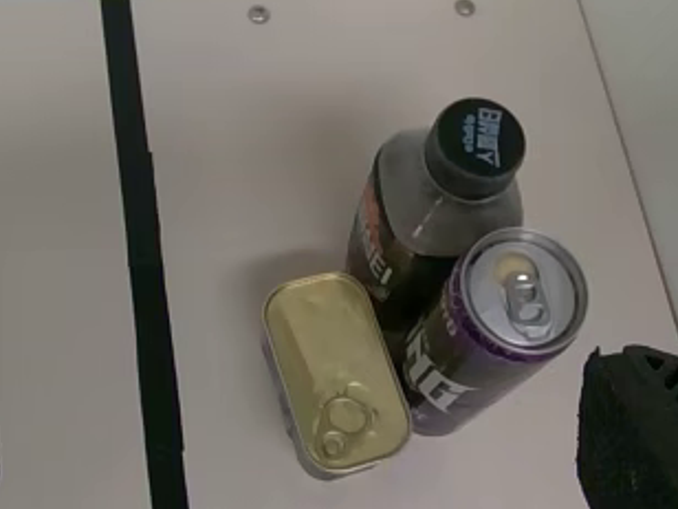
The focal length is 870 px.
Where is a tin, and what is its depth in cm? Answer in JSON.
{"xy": [335, 369], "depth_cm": 43.5}
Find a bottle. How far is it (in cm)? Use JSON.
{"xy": [395, 234], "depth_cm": 39.0}
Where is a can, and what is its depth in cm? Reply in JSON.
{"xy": [498, 329], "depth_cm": 34.5}
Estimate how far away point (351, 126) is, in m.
0.54
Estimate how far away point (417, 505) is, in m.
0.47
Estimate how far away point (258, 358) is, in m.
0.48
